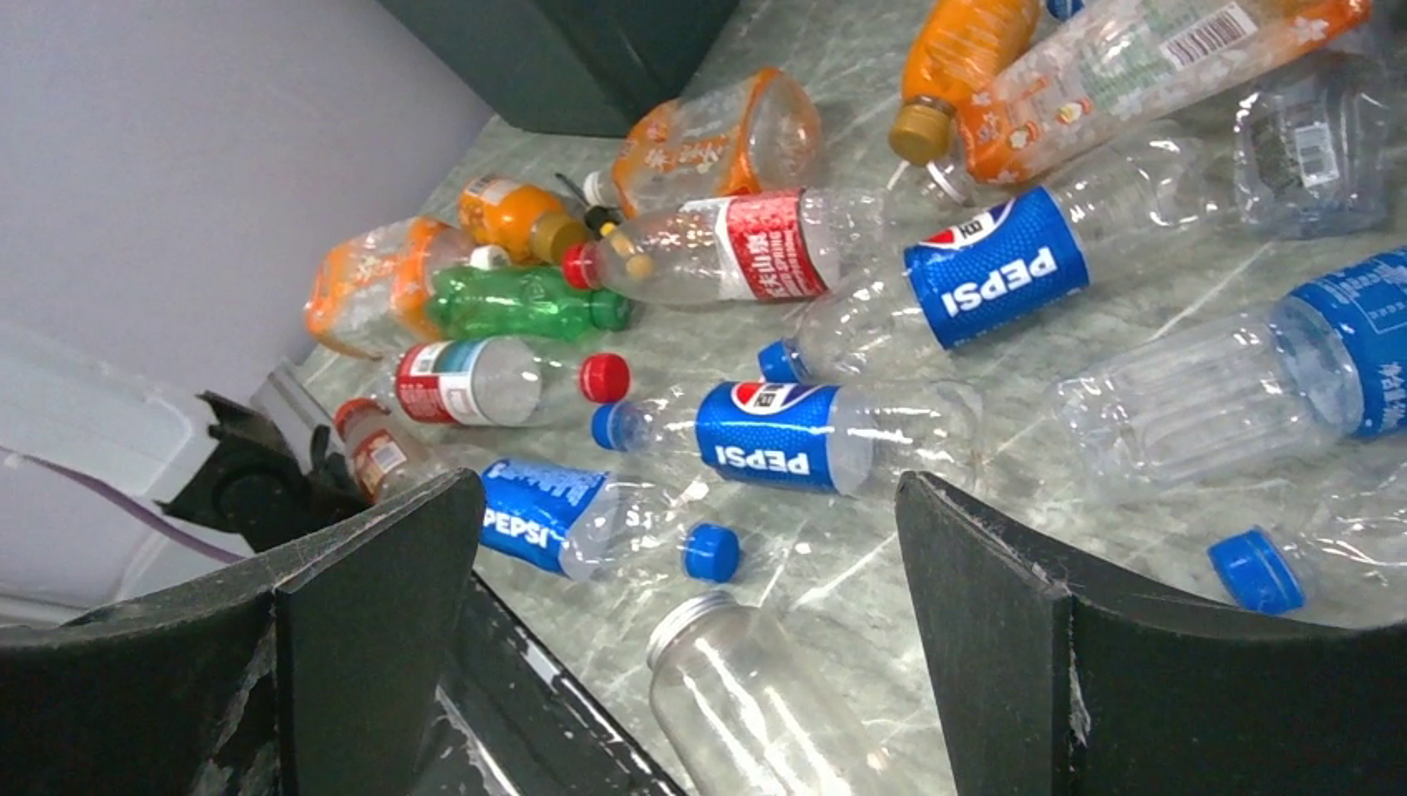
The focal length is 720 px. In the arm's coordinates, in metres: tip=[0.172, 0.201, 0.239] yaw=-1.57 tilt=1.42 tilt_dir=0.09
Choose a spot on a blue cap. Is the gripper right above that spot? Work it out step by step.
Blue cap: at (1248, 563)
Spot straight below the gripper: (949, 664)
Gap right in the image ≈ 0.121 m
Gap up in the image ≈ 0.022 m
Image right, in the arm's axes = (cos(yaw), sin(yaw)) = (cos(-1.57), sin(-1.57)) = (0.001, -1.000)
Image up, in the arm's axes = (-sin(yaw), cos(yaw)) = (1.000, 0.001)
Move = gap right × image right + gap up × image up = 0.121 × (0.001, -1.000) + 0.022 × (1.000, 0.001) = (0.022, -0.121) m
Goal = tip + move = (0.172, 0.201) + (0.022, -0.121) = (0.194, 0.080) m
Length of the move = √(0.022² + (-0.121)²) = 0.123 m
Lined up (within 0.02 m)? 0.123 ≥ 0.02, so no
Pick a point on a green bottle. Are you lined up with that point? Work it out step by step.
Green bottle: at (510, 299)
Spot straight below the gripper: (949, 664)
Gap right in the image ≈ -0.257 m
Gap up in the image ≈ 0.259 m
Image right, in the arm's axes = (cos(yaw), sin(yaw)) = (cos(-1.57), sin(-1.57)) = (0.001, -1.000)
Image up, in the arm's axes = (-sin(yaw), cos(yaw)) = (1.000, 0.001)
Move = gap right × image right + gap up × image up = -0.257 × (0.001, -1.000) + 0.259 × (1.000, 0.001) = (0.259, 0.257) m
Goal = tip + move = (0.172, 0.201) + (0.259, 0.257) = (0.431, 0.458) m
Length of the move = √(0.259² + 0.257²) = 0.365 m
Lined up (within 0.02 m)? 0.365 ≥ 0.02, so no
